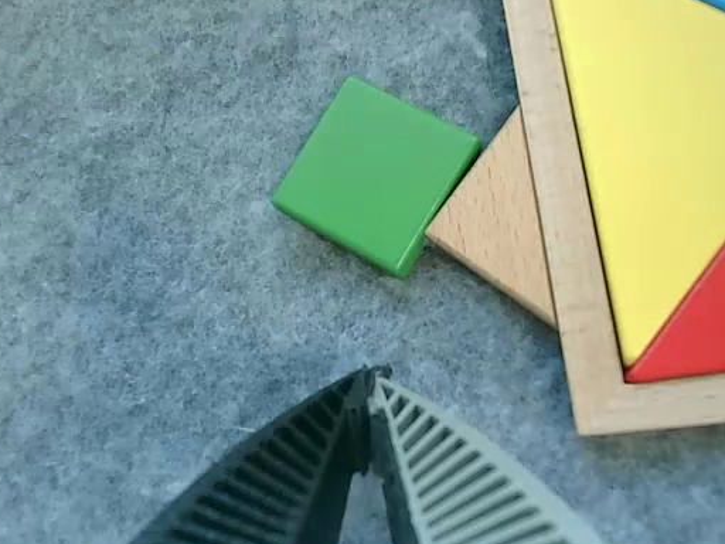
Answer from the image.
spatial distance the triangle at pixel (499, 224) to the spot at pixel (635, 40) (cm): 4.7
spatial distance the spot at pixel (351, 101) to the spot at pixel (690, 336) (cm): 8.9
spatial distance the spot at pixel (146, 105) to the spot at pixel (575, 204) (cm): 12.0
